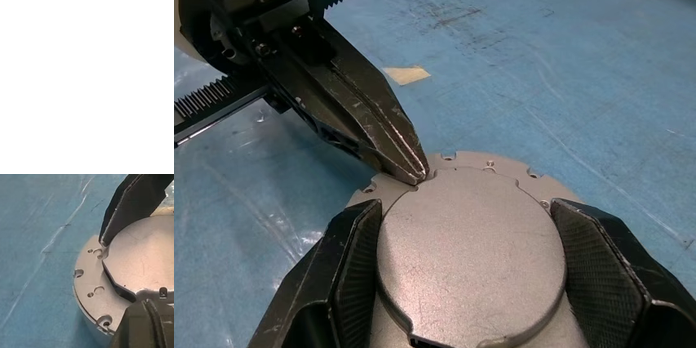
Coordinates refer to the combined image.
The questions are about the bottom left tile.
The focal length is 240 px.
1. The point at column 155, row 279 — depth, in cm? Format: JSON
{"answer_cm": 10.7}
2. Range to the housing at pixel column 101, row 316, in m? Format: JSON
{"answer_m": 0.108}
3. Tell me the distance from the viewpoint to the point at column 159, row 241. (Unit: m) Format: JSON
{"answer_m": 0.122}
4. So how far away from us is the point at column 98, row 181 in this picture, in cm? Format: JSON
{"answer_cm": 26.9}
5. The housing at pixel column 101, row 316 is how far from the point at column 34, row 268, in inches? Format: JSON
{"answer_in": 3.8}
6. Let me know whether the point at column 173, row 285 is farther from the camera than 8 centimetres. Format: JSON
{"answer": true}
